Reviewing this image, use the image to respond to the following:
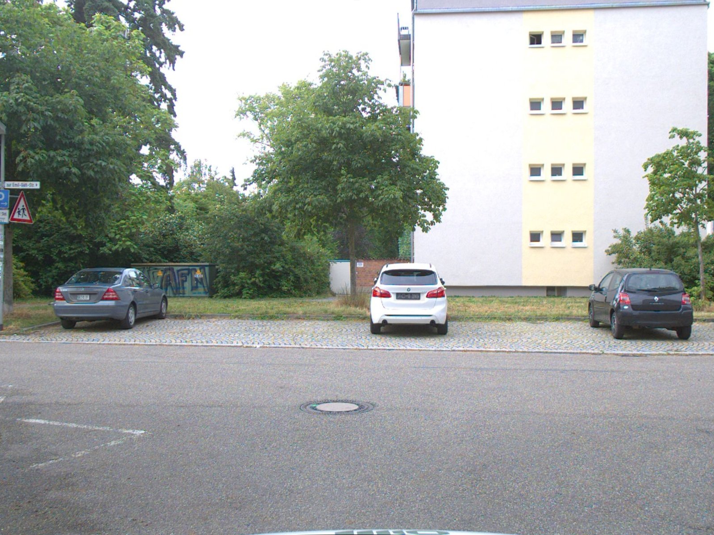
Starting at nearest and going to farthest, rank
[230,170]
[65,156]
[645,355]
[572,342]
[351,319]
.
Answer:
1. [645,355]
2. [572,342]
3. [65,156]
4. [351,319]
5. [230,170]

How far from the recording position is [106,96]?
1886cm

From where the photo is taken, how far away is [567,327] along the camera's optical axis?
1778cm

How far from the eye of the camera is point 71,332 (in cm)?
1646

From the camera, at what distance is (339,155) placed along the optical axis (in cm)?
2032

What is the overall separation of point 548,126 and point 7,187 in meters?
22.4

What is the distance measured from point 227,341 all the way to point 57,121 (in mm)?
8122

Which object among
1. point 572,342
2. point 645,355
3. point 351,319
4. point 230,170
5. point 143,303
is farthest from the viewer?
point 230,170

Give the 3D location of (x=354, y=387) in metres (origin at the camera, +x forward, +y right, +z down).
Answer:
(8.42, -0.04, 1.34)

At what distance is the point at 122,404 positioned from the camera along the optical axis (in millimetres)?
7568

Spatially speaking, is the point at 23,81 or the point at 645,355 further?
the point at 23,81

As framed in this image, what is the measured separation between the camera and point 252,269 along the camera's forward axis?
29.0 m

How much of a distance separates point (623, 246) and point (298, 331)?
1739cm

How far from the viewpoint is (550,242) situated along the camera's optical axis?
3139 cm

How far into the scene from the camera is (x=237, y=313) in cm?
2042

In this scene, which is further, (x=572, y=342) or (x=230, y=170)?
(x=230, y=170)

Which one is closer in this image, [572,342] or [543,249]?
[572,342]

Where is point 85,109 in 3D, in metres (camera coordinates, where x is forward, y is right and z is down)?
(18.32, -6.93, -3.84)

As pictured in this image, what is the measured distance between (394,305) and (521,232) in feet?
54.9

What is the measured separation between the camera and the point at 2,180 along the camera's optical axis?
20410 mm

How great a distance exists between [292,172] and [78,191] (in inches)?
229

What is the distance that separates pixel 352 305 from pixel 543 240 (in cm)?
1292

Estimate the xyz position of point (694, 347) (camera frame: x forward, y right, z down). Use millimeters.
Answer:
(14200, 6636, 1509)
